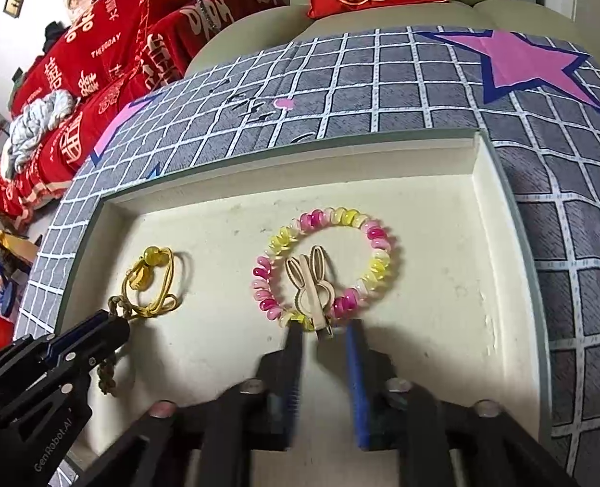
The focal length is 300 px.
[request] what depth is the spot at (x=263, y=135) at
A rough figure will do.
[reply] 0.23 meters
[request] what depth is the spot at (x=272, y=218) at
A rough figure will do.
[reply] 0.18 meters
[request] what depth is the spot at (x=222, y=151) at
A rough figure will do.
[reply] 0.24 meters
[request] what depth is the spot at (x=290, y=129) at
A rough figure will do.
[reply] 0.22 meters
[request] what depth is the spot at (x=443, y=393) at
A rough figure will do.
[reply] 0.10 meters
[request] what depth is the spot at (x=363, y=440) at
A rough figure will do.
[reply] 0.06 meters
